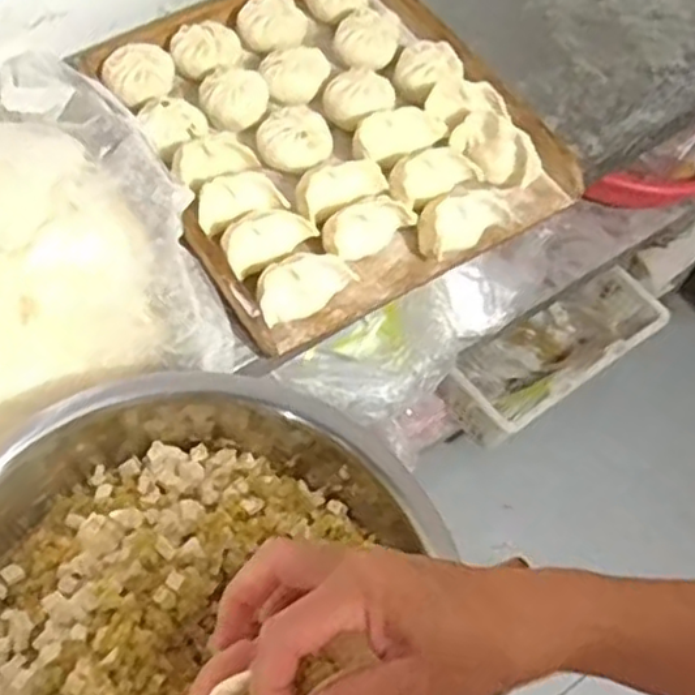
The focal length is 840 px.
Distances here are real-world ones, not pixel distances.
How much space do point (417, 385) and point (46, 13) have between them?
22.60 inches

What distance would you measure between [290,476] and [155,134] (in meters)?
0.37

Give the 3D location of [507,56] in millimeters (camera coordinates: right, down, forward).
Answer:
(185, -338, 1025)

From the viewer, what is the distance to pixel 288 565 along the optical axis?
0.38 m

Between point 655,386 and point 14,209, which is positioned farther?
point 655,386

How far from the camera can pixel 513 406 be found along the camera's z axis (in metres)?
1.48

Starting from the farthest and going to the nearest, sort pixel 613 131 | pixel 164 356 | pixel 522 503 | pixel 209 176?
pixel 522 503, pixel 613 131, pixel 209 176, pixel 164 356

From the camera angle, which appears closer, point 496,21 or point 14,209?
point 14,209

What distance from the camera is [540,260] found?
1.25 m

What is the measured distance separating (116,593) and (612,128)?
697mm

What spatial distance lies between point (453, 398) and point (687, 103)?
0.62m

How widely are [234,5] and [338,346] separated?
41.3cm

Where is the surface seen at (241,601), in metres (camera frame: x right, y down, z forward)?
(-0.050, 0.121, 0.390)

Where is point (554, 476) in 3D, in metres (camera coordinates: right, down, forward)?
(0.383, 0.242, 1.594)

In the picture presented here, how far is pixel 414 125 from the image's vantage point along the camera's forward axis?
841 millimetres

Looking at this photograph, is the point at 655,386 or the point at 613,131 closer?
the point at 613,131

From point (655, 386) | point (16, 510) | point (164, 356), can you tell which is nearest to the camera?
point (16, 510)

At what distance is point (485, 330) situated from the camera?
1.17m

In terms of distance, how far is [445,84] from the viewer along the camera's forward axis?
2.812 feet

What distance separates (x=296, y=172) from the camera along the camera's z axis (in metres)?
0.83

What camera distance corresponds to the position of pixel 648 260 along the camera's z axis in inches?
61.76

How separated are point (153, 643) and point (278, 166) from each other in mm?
477

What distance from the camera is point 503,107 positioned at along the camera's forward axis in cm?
84.5
